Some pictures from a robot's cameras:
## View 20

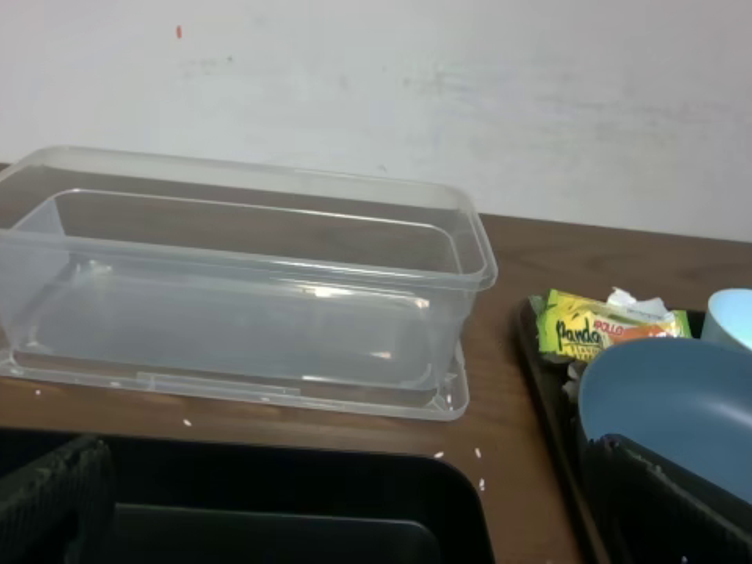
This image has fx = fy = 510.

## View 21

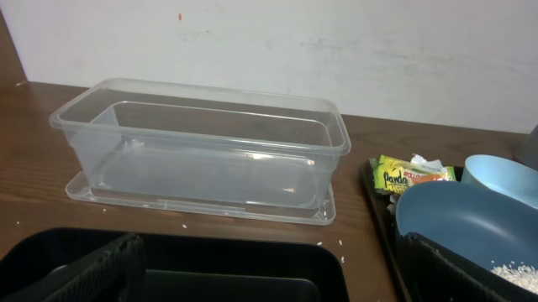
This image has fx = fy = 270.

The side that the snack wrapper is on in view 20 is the right.
